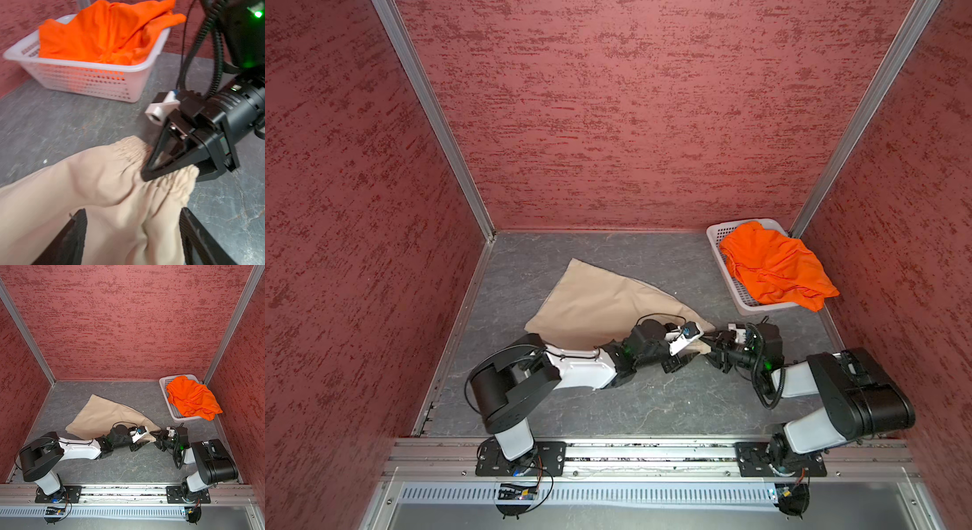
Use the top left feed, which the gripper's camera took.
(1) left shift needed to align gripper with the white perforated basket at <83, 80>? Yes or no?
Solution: yes
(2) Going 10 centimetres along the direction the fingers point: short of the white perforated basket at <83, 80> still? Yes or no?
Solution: yes
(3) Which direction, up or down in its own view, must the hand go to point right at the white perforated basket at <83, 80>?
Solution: up
